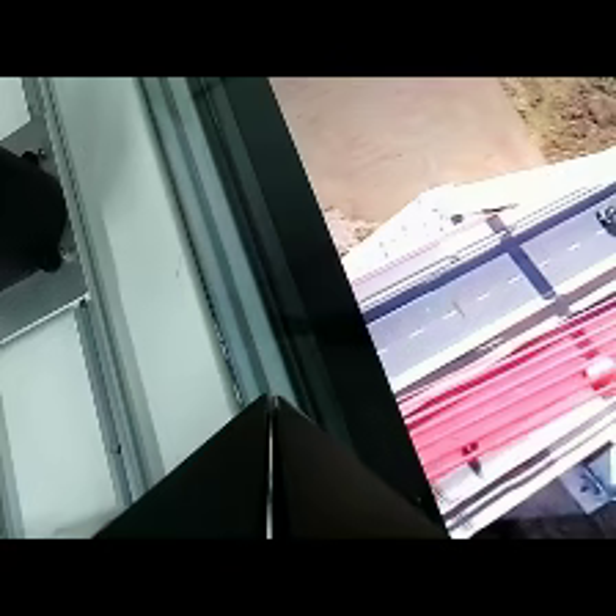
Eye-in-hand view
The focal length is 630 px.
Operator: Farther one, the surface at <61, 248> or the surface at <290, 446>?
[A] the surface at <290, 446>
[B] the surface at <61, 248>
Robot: [B] the surface at <61, 248>
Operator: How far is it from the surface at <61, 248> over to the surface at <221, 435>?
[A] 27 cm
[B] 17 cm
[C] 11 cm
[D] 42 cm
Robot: [D] 42 cm
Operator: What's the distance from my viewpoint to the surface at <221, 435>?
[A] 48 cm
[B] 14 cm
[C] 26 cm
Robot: [B] 14 cm
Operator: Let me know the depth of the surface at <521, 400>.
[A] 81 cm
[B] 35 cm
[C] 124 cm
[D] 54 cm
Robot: [B] 35 cm
